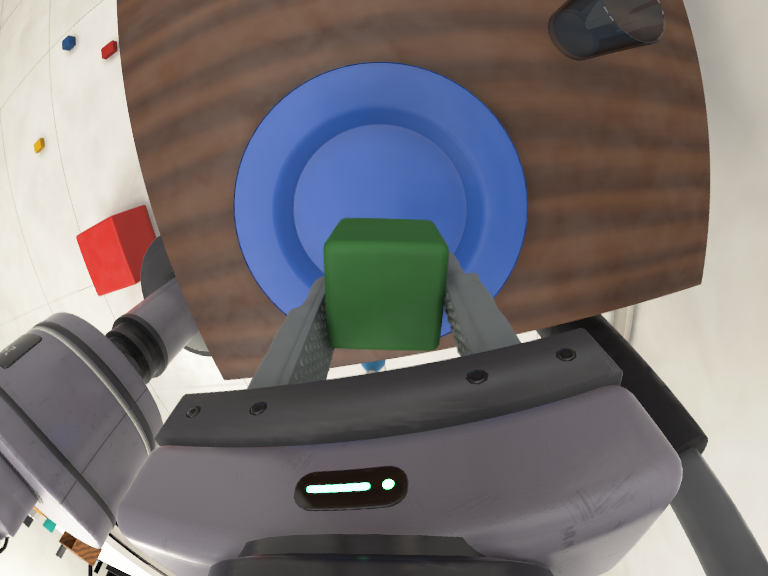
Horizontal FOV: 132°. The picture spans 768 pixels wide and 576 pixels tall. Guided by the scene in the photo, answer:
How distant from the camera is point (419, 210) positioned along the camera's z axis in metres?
0.290

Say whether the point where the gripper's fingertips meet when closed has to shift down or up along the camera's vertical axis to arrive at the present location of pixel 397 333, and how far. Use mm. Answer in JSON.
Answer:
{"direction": "down", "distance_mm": 22}

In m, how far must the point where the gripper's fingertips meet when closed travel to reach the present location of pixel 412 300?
0.053

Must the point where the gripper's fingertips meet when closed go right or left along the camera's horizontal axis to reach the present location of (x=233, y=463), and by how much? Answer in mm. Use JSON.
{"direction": "left", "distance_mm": 31}

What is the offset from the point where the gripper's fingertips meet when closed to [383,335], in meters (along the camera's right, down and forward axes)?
(-0.002, 0.022, -0.045)

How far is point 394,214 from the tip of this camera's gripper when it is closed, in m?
0.124

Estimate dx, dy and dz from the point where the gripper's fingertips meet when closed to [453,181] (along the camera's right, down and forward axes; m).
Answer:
(0.059, -0.091, 0.093)

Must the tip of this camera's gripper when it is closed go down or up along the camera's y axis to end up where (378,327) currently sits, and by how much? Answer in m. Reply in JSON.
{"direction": "down", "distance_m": 0.019}

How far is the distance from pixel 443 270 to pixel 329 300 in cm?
4.8

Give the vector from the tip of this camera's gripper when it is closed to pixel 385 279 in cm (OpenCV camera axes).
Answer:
(-0.1, -0.1, -5.5)

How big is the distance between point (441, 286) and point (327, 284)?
0.150 feet

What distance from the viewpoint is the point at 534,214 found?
292mm

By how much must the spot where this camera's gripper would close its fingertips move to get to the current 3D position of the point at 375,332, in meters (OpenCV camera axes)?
(-0.005, 0.021, -0.045)

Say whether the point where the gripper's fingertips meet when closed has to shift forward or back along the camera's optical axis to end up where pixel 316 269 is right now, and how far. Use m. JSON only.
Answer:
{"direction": "forward", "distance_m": 0.126}

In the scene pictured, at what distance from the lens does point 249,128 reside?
0.265 meters

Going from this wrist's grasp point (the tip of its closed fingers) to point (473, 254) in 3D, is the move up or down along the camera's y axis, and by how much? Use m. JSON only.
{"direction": "up", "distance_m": 0.028}

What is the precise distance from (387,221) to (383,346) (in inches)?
2.37

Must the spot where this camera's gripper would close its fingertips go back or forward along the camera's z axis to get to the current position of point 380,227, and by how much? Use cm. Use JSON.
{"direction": "back", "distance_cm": 3.8}

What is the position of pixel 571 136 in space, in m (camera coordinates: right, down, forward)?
(0.178, -0.144, 0.259)

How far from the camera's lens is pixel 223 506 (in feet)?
0.148
